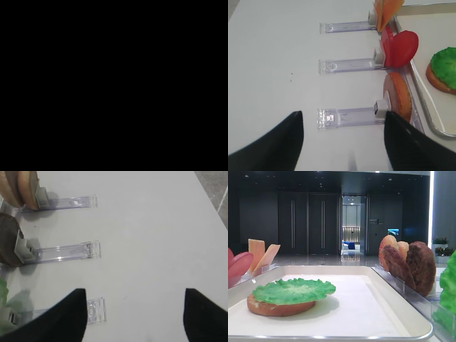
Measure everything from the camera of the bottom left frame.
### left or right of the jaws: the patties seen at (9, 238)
left

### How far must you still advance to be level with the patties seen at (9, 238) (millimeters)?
225

